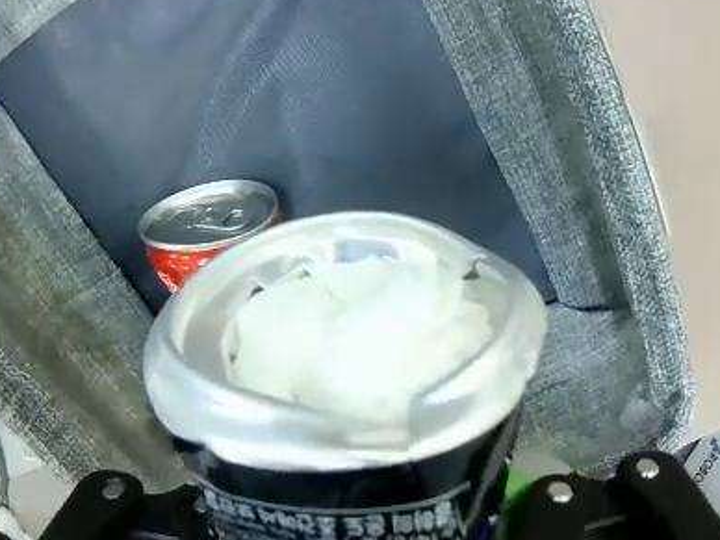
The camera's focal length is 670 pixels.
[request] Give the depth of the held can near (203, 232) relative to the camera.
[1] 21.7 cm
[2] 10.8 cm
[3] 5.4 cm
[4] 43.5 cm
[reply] [1]
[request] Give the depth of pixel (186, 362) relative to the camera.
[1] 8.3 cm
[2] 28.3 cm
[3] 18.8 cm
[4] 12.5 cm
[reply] [1]
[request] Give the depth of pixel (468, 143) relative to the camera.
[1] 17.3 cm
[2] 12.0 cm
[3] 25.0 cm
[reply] [3]
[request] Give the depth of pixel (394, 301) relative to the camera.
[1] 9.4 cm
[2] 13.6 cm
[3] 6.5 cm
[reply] [1]
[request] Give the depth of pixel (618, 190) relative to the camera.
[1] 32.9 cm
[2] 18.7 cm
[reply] [2]
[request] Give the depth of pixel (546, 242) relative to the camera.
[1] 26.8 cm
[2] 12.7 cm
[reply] [1]
